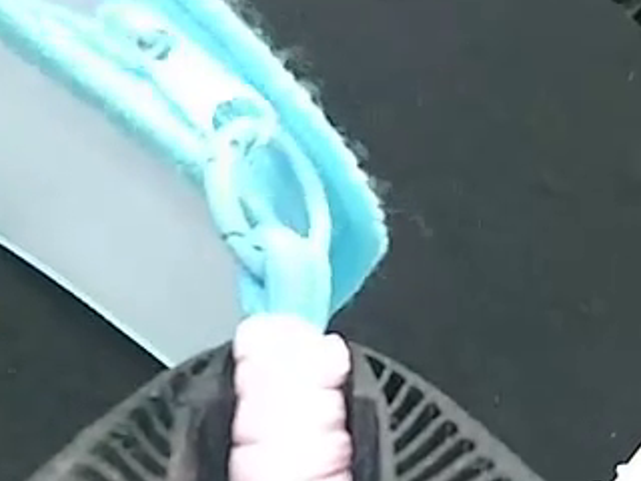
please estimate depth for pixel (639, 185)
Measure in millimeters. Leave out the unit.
408
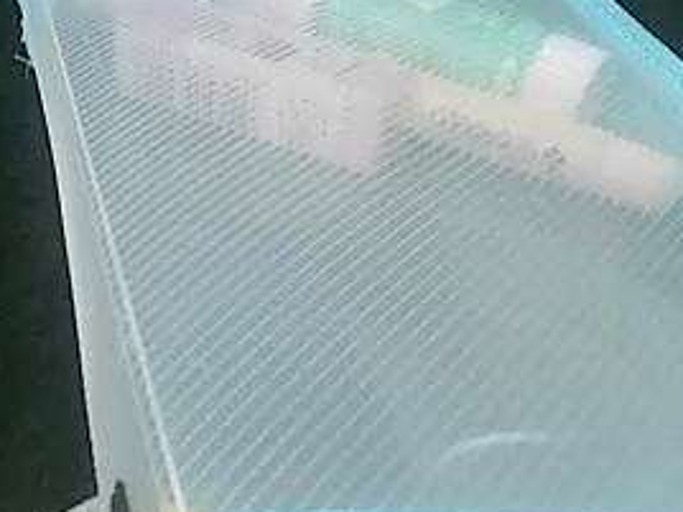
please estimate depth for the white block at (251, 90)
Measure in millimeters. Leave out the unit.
258
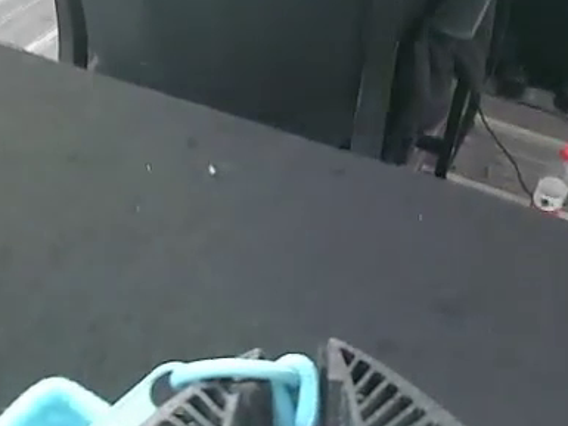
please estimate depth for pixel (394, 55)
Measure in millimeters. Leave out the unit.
678
